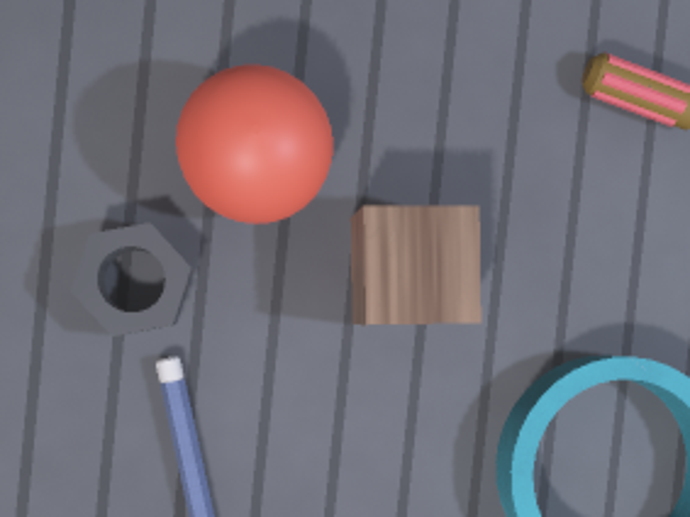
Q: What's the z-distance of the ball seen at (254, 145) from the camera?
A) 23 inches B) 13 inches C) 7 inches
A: B
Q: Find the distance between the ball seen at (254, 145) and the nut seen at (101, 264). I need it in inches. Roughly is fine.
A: 3 inches
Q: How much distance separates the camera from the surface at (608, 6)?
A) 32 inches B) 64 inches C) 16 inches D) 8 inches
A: C
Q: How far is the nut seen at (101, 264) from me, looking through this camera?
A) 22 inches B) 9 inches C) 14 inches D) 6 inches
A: C
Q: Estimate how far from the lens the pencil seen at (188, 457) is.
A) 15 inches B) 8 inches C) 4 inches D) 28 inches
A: A
